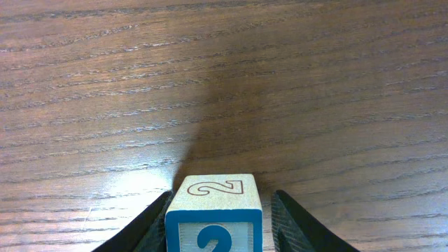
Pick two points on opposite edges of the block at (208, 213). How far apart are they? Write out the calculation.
Actual size ≈ 2.8 cm
Edge pixels: (166, 213), (262, 213)
Size in the image = 262 − 166 = 96 px
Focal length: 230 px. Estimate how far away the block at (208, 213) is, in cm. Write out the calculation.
Depth = focal length × actual size ÷ size in the image = 230 × 2.8 ÷ 96 = 6.7 cm
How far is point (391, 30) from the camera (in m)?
0.09
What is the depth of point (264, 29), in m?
0.09
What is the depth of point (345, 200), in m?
0.10
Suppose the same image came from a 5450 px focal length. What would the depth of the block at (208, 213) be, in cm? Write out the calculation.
Depth = focal length × actual size ÷ size in the image = 5450 × 2.8 ÷ 96 = 159.0 cm
